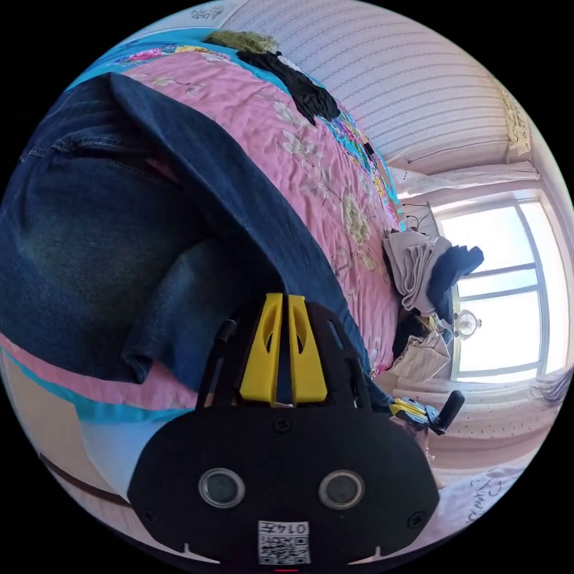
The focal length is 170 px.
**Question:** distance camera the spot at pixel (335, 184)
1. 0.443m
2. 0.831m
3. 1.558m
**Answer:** 1

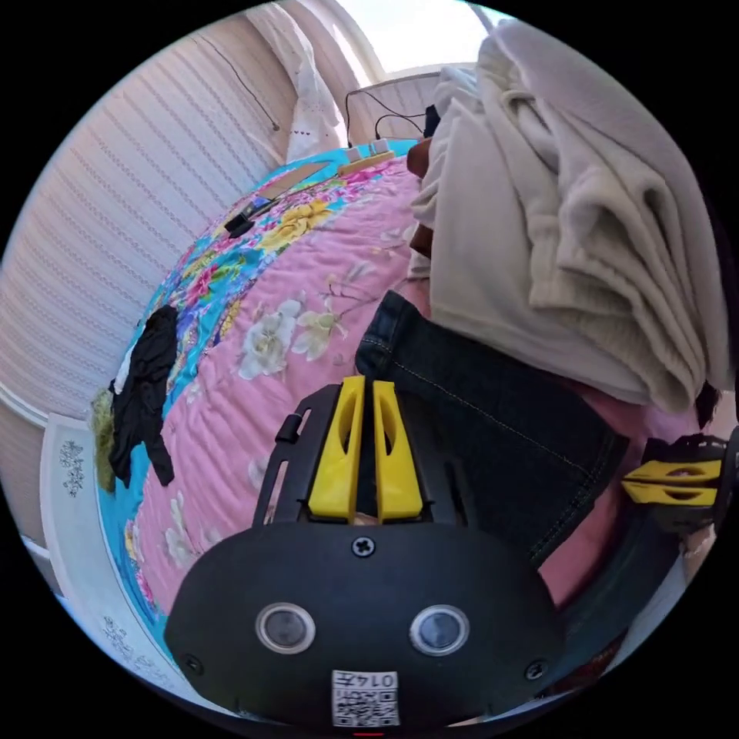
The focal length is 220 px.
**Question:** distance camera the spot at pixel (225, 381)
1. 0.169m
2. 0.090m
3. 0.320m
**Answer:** 3

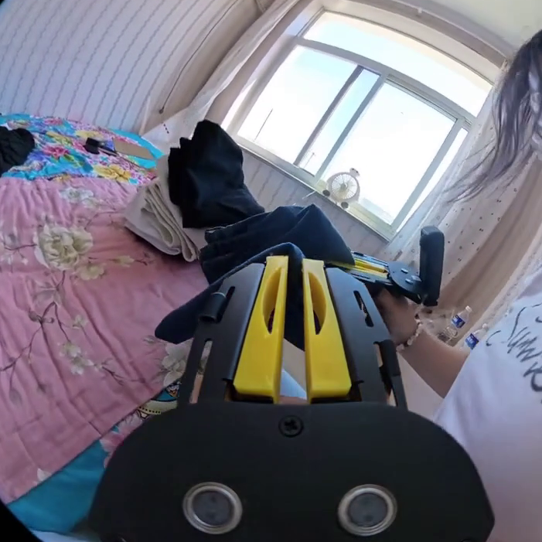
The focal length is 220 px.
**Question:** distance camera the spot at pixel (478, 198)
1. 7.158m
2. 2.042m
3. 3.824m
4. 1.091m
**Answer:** 4

